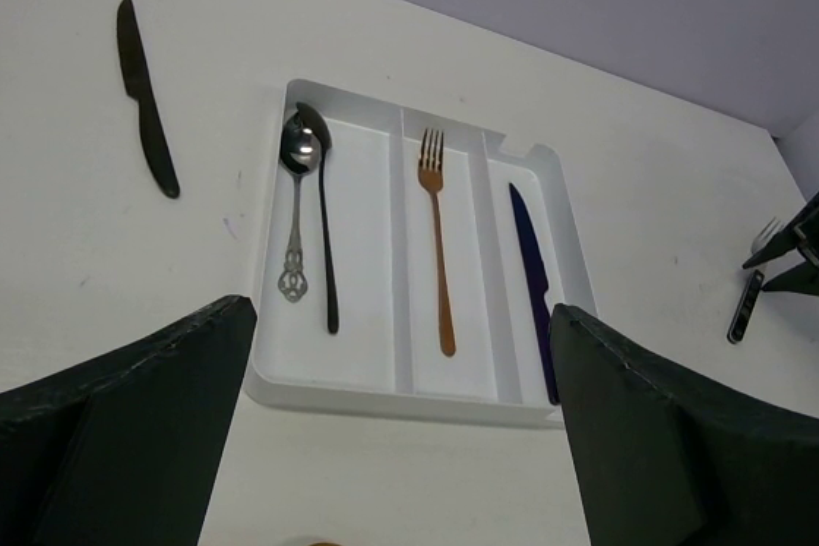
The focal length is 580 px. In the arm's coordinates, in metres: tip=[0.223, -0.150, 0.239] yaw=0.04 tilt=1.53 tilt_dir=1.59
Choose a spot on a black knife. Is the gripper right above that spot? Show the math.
Black knife: at (133, 62)
Going straight down, the gripper lands at: (239, 506)
Gap right in the picture ≈ -0.146 m
Gap up in the picture ≈ 0.314 m
Picture right, in the arm's axes = (cos(yaw), sin(yaw)) = (cos(0.04), sin(0.04)) = (0.999, 0.040)
Picture up, in the arm's axes = (-sin(yaw), cos(yaw)) = (-0.040, 0.999)
Move = gap right × picture right + gap up × picture up = -0.146 × (0.999, 0.040) + 0.314 × (-0.040, 0.999) = (-0.158, 0.308) m
Target = tip + move = (0.223, -0.150) + (-0.158, 0.308) = (0.065, 0.158) m
Length of the move = √((-0.158)² + 0.308²) = 0.346 m
Lined up (within 0.02 m)? 0.346 ≥ 0.02, so no
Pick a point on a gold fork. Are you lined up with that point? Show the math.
Gold fork: at (432, 144)
Going straight down, the gripper lands at: (239, 506)
Gap right in the picture ≈ 0.107 m
Gap up in the picture ≈ 0.315 m
Picture right, in the arm's axes = (cos(yaw), sin(yaw)) = (cos(0.04), sin(0.04)) = (0.999, 0.040)
Picture up, in the arm's axes = (-sin(yaw), cos(yaw)) = (-0.040, 0.999)
Move = gap right × picture right + gap up × picture up = 0.107 × (0.999, 0.040) + 0.315 × (-0.040, 0.999) = (0.094, 0.319) m
Target = tip + move = (0.223, -0.150) + (0.094, 0.319) = (0.317, 0.169) m
Length of the move = √(0.094² + 0.319²) = 0.333 m
Lined up (within 0.02 m)? 0.333 ≥ 0.02, so no
